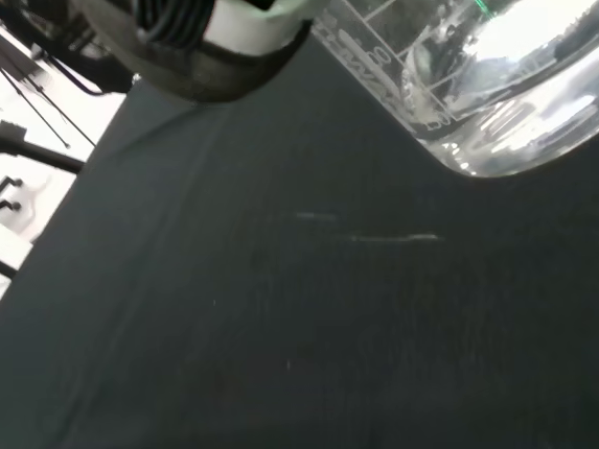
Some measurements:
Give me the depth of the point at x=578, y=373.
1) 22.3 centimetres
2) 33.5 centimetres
1) 22.3 centimetres
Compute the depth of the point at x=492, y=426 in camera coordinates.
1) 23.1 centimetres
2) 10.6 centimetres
1) 23.1 centimetres
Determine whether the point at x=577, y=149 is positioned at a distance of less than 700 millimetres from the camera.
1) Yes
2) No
1) Yes
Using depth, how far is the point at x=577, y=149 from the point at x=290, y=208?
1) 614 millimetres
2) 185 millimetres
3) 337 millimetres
2) 185 millimetres
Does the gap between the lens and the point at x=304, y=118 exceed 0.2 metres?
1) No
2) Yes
2) Yes
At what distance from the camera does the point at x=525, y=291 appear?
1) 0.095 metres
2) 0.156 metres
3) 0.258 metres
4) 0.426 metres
3) 0.258 metres
